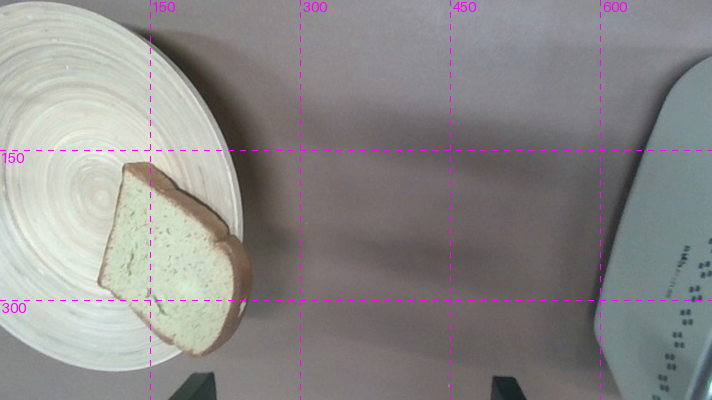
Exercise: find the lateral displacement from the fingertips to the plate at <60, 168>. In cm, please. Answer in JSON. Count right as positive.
{"right_cm": -29.1}

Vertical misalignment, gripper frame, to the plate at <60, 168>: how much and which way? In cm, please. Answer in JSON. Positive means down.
{"down_cm": -7.4}

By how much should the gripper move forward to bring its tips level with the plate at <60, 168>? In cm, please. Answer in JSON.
{"answer_cm": 27.8}

